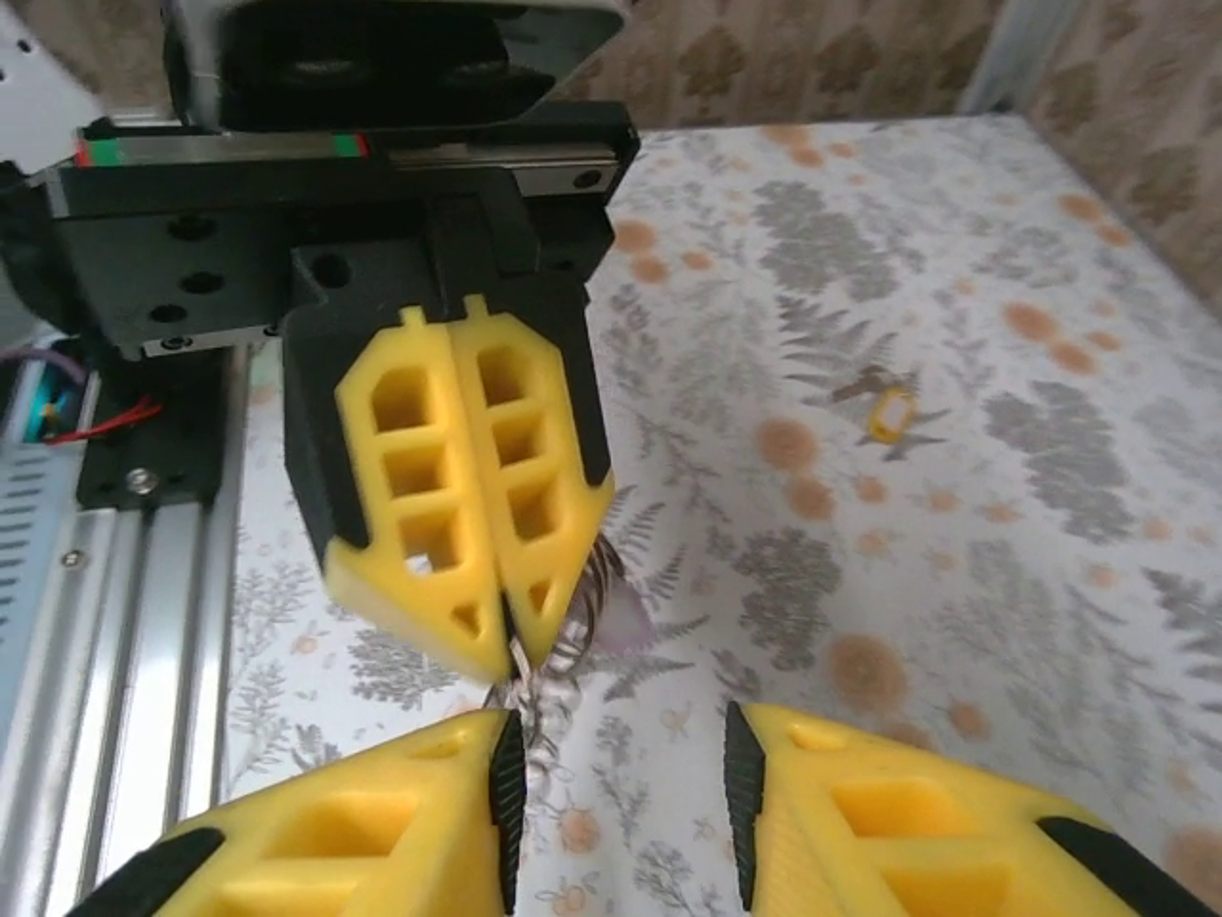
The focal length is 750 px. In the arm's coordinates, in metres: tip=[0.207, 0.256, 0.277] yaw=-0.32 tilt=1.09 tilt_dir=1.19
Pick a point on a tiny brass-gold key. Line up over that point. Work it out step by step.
Tiny brass-gold key: pixel (888, 411)
Going straight down, the gripper lands: below the picture
Offset right in the picture ≈ 0.205 m
Offset up in the picture ≈ 0.286 m
Picture right, in the arm's axes = (cos(yaw), sin(yaw)) = (cos(-0.32), sin(-0.32)) = (0.949, -0.315)
Picture up, in the arm's axes = (-sin(yaw), cos(yaw)) = (0.315, 0.949)
Move = offset right × picture right + offset up × picture up = 0.205 × (0.949, -0.315) + 0.286 × (0.315, 0.949) = (0.285, 0.207) m
Target = tip + move = (0.207, 0.256) + (0.285, 0.207) = (0.492, 0.463) m
Distance to move = √(0.285² + 0.207²) = 0.352 m
Lined up before moving (within 0.02 m)? 0.352 ≥ 0.02, so no
